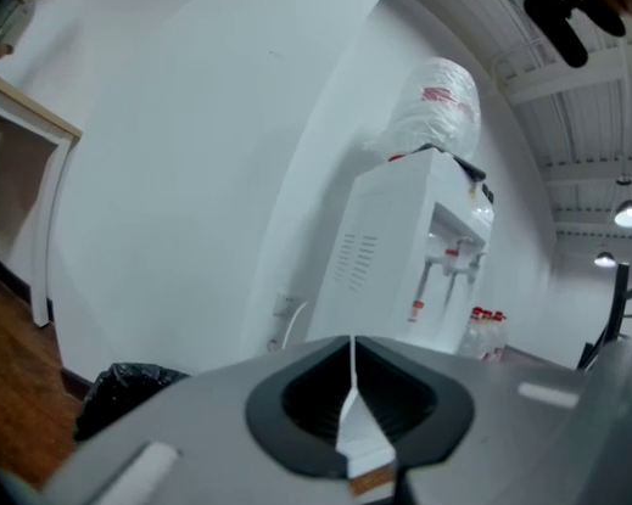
Input: Taking 28 inches as the threshold, is the spot at pixel (503, 264) beyond it from the camera? True or false?
Output: true
Input: Tell me which of the spot at pixel (376, 122) and the spot at pixel (177, 301) sits nearer to the lens.
Output: spot at pixel (177, 301)
Input: What's the camera depth reading for the spot at pixel (474, 203) (inches)?
Output: 11.0
Input: Estimate depth: the spot at pixel (367, 282). I need it in inches.
Output: 12.4
